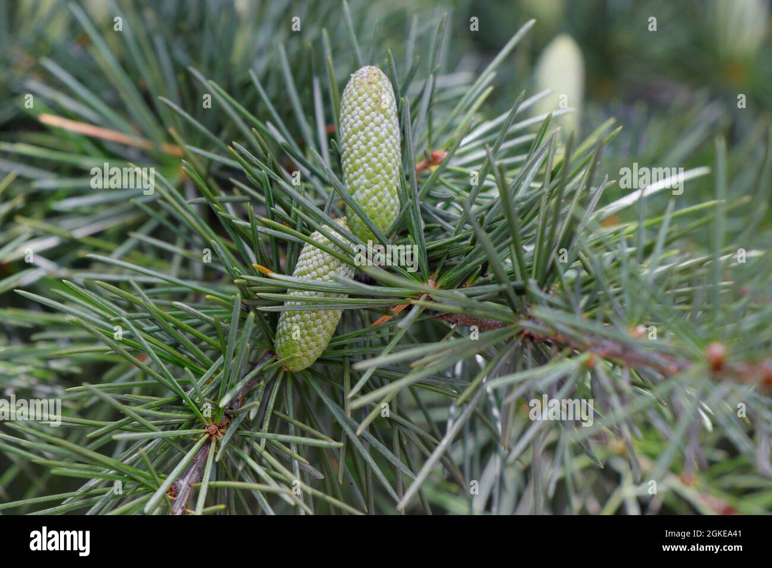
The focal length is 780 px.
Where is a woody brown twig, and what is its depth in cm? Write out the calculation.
Position in the image: (202, 453)
Opposite edges: (170, 513), (269, 351)
Apparent span = √((269 - 170)² + (513 - 351)²) = 190 px
Actual span ≈ 4.1 cm
Distance = focal length · actual span / apparent span = 780 · 4.1 / 190 = 16.8 cm
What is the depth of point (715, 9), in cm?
39.2
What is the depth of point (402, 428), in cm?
18.8
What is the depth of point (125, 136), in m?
0.254
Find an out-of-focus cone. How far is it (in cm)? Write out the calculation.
Position in the image: (561, 81)
Opposite edges: (559, 35), (566, 135)
Apparent span = √((566 - 559)² + (135 - 35)²) = 100 px
Actual span ≈ 3.6 cm
Distance = focal length · actual span / apparent span = 780 · 3.6 / 100 = 28.1 cm
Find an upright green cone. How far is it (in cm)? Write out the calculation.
Position in the image: (370, 149)
Opposite edges: (367, 66), (375, 240)
Apparent span = √((375 - 367)² + (240 - 66)²) = 174 px
Actual span ≈ 4.0 cm
Distance = focal length · actual span / apparent span = 780 · 4.0 / 174 = 17.9 cm
